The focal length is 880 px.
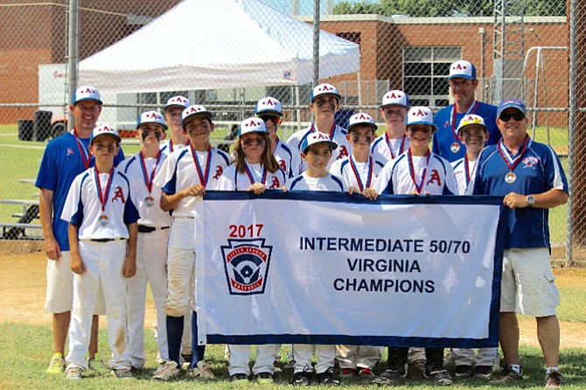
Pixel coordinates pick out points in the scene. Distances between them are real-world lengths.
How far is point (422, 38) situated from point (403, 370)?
32.7 m

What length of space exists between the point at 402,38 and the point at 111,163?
33.4 metres

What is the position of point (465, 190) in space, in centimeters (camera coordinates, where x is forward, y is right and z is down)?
(744, 146, -4)

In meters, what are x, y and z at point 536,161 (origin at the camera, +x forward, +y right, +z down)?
(7.00, 1.93, -0.27)

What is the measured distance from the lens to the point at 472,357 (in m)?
7.53

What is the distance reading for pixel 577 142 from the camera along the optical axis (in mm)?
13406

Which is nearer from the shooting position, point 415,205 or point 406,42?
point 415,205

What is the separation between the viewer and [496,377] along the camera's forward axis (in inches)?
283

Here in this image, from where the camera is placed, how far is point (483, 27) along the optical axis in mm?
35594

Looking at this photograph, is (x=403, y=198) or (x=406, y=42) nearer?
(x=403, y=198)

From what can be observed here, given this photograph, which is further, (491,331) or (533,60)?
(533,60)

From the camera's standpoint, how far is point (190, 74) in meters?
14.3

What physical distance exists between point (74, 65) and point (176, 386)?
6730 millimetres

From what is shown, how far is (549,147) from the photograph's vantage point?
23.4ft

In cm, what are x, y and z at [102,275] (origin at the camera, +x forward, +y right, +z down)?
(707, -152, 64)

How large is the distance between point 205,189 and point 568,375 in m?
3.37

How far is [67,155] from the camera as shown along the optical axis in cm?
748

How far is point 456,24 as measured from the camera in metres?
36.5

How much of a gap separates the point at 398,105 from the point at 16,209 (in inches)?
507

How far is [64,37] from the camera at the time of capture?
38.2m

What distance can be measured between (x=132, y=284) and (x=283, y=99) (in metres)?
16.1
